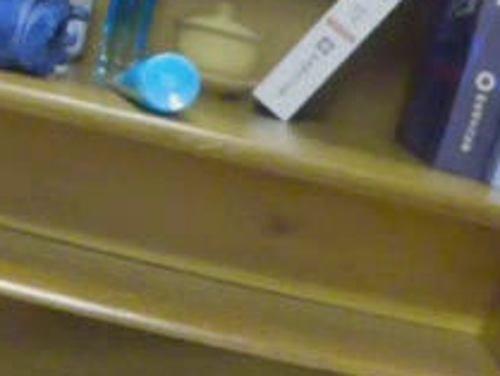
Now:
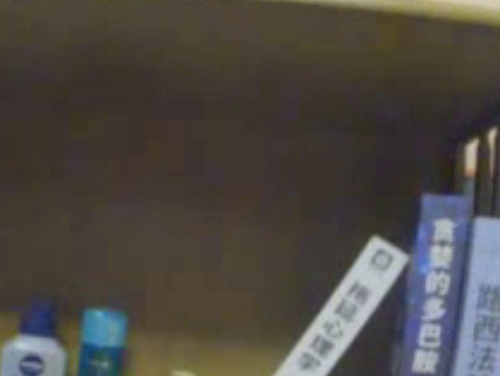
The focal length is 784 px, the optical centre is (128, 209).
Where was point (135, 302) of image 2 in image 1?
out of view
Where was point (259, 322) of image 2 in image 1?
out of view
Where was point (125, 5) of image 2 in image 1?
out of view
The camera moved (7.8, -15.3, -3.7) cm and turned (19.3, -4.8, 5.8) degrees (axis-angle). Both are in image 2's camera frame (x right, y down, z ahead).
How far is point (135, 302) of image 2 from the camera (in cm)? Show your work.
Same point in image 1: out of view, so can't triangulate
Depth: about 79.2 cm
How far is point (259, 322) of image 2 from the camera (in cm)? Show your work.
Same point in image 1: out of view, so can't triangulate
Depth: about 77.3 cm
